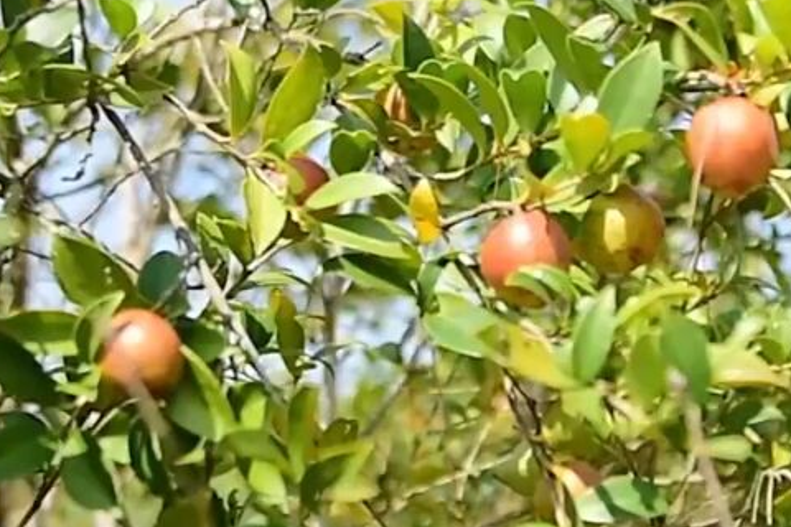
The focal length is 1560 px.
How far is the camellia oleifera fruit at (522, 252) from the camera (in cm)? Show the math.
Edges: (553, 218), (493, 288)
True span ≈ 5.3 cm
Span in pixels = √((553 - 493)² + (288 - 218)²) = 92 px
Distance = focal length × true span / span in pixels = 1560 × 5.3 / 92 = 89.9 cm
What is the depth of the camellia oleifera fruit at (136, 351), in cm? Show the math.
Edges: (141, 308), (141, 394)
True span ≈ 4.0 cm
Span in pixels = 394 - 308 = 86 px
Distance = focal length × true span / span in pixels = 1560 × 4.0 / 86 = 72.6 cm
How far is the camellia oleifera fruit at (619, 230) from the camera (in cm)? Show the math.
Edges: (623, 186), (623, 274)
True span ≈ 5.2 cm
Span in pixels = 274 - 186 = 88 px
Distance = focal length × true span / span in pixels = 1560 × 5.2 / 88 = 92.2 cm
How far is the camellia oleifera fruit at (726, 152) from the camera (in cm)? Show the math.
Edges: (732, 95), (732, 198)
True span ≈ 5.9 cm
Span in pixels = 198 - 95 = 103 px
Distance = focal length × true span / span in pixels = 1560 × 5.9 / 103 = 89.4 cm
